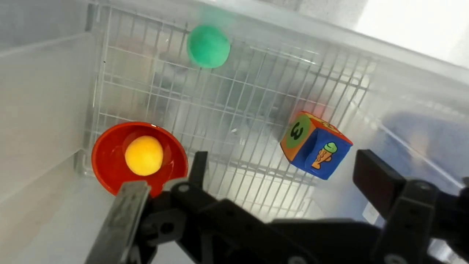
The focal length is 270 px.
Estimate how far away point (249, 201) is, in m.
0.566
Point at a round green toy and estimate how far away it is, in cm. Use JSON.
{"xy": [208, 46], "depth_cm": 37.8}
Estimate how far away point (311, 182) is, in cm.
55.7
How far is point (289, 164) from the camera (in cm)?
53.5
